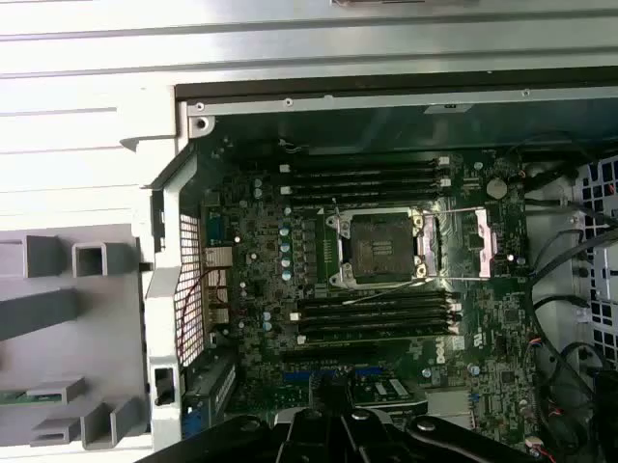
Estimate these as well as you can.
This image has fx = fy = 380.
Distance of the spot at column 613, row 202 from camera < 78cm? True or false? true
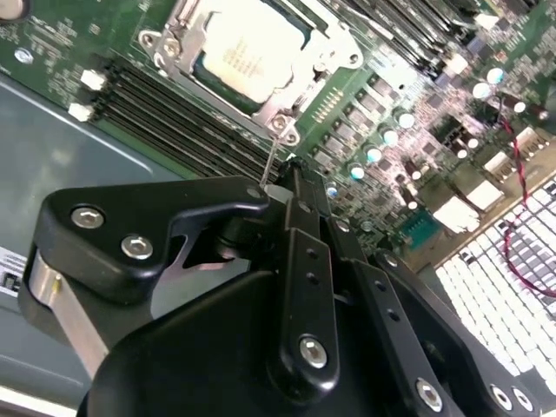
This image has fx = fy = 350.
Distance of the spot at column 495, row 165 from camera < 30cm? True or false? true
